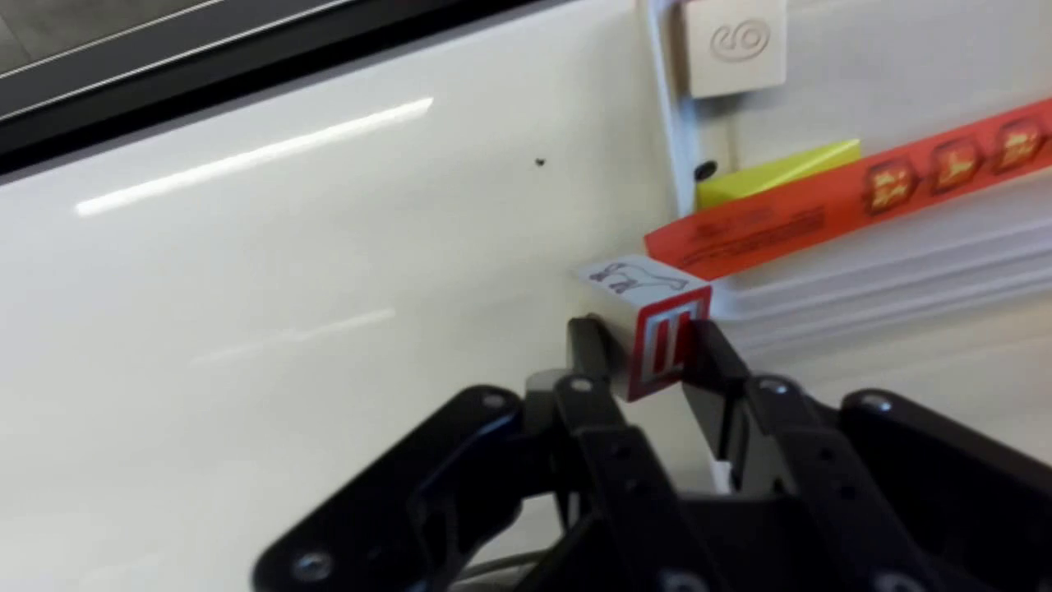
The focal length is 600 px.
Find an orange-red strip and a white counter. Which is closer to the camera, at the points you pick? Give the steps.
Orange-red strip: at (847, 201), depth ≈ 22.7 cm
White counter: at (344, 279), depth ≈ 29.1 cm
Depths: 22.7 < 29.1
Closer to the camera: orange-red strip
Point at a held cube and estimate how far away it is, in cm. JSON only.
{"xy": [649, 308], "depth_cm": 15.3}
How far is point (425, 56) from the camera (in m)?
0.240
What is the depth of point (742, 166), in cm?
24.6
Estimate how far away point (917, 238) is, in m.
0.249
